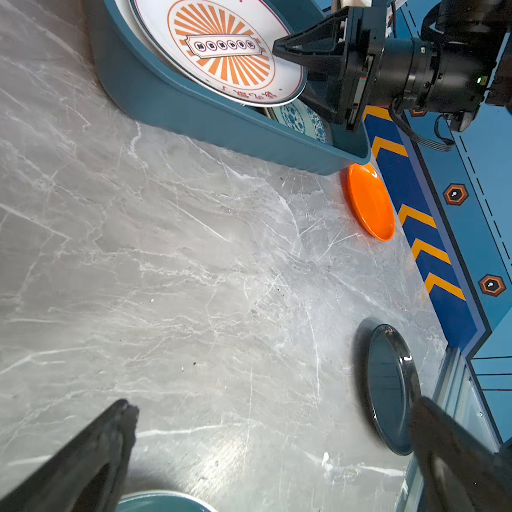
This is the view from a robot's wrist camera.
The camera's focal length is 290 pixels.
Which would be closer to the fingertips, the black plate at pixel (393, 385) or the white sunburst plate at pixel (216, 38)? Tell me briefly.

The answer is the white sunburst plate.

you're the gripper. is the plastic bin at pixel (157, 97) less than 0.41 m from your fingertips?

yes

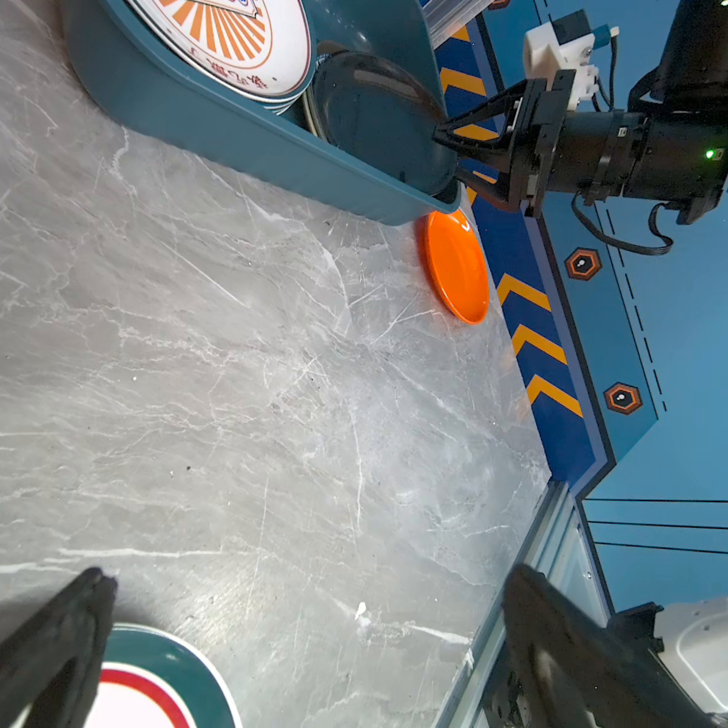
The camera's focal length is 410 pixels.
you're the gripper. is the plastic bin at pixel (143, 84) less than 0.1 m from your fingertips?

no

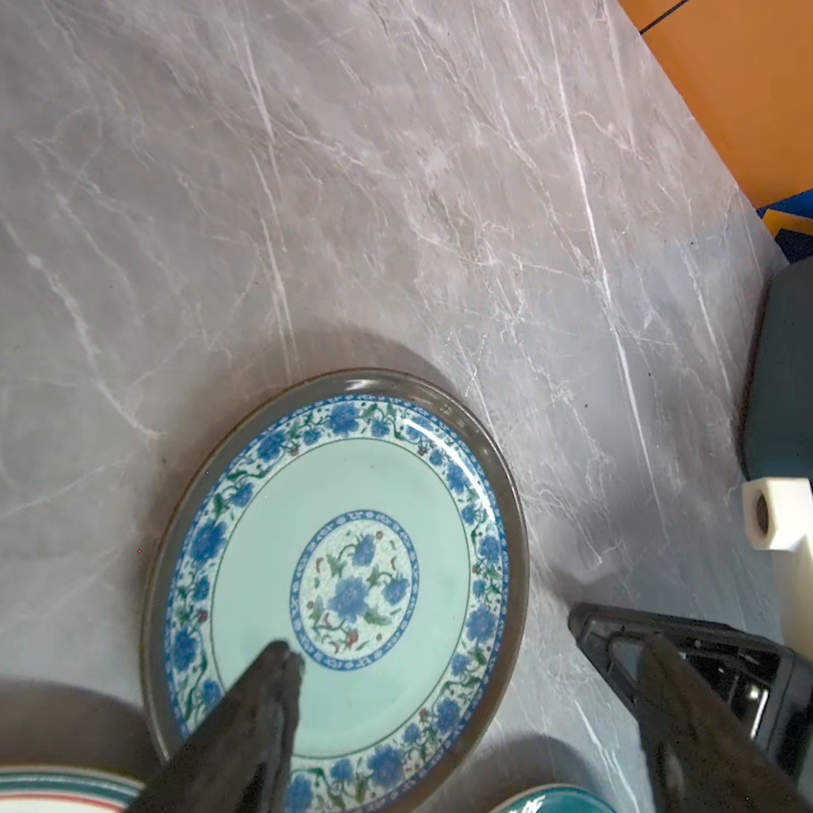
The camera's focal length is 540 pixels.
you're the gripper. is the patterned plate at pixel (347, 538) less than 0.3 m from your fingertips?

yes

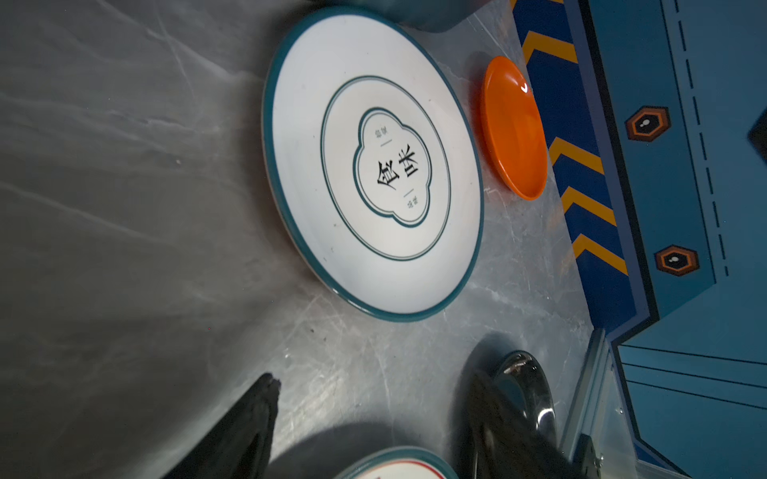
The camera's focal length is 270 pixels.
you're the gripper. is the teal-rimmed plate at pixel (374, 173) less than 0.08 m from your fingertips?

no

